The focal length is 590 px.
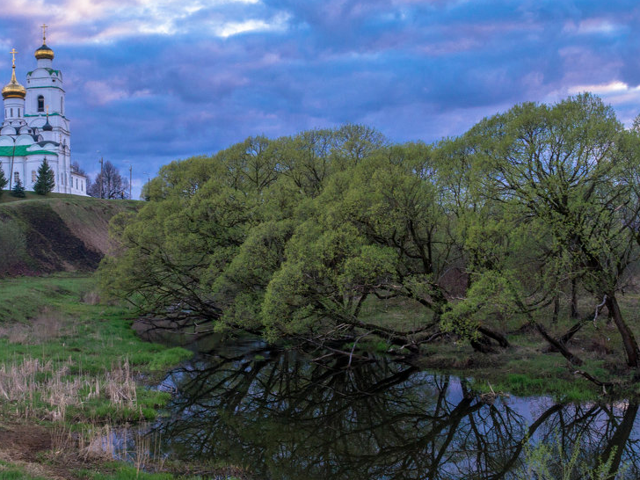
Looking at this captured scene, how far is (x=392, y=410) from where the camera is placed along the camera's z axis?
55.1 ft

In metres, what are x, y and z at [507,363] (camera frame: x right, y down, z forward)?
(6.40, 4.27, 21.23)

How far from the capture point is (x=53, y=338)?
23.2 metres

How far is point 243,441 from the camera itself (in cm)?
1338

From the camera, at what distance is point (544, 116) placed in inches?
718

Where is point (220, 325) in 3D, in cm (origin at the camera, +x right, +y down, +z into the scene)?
(-394, 337, 2298)

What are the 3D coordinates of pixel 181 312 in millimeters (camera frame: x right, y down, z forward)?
(-7232, 3784, 30266)

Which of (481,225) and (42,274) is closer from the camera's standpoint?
(481,225)

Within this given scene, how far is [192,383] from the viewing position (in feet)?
63.8

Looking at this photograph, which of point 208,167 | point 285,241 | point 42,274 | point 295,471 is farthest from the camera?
point 42,274

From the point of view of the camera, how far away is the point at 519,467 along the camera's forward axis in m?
12.2

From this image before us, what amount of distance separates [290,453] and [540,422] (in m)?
7.00

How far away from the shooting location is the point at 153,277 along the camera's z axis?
26.7 metres

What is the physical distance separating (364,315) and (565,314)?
8431mm

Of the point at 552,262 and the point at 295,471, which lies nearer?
the point at 295,471

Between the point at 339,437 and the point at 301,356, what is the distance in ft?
36.9

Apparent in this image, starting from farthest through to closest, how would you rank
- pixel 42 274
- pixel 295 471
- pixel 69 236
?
pixel 69 236 > pixel 42 274 > pixel 295 471

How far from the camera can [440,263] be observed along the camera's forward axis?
870 inches

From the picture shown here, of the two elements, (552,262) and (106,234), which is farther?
(106,234)

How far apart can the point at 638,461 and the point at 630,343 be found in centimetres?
651

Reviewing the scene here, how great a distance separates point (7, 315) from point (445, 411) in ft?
67.6

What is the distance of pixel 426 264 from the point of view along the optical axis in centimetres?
2082

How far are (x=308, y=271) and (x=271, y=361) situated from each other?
20.3 feet
